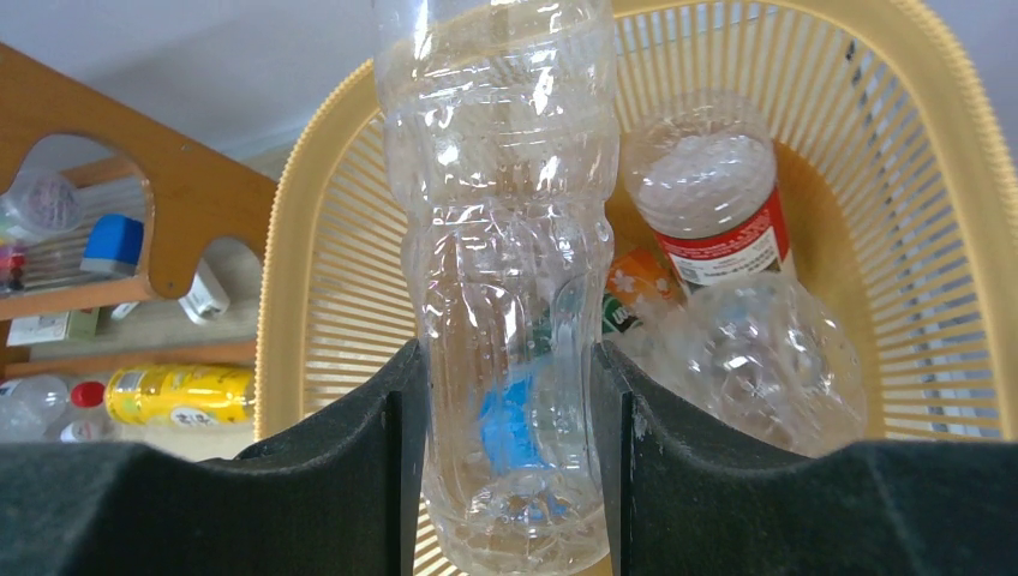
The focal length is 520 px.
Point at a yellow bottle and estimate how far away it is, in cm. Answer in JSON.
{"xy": [178, 395], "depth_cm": 53.4}
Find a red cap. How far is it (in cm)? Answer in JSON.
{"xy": [87, 393], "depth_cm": 61.6}
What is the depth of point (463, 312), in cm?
14.6
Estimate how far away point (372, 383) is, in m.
0.108
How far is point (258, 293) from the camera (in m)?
0.600
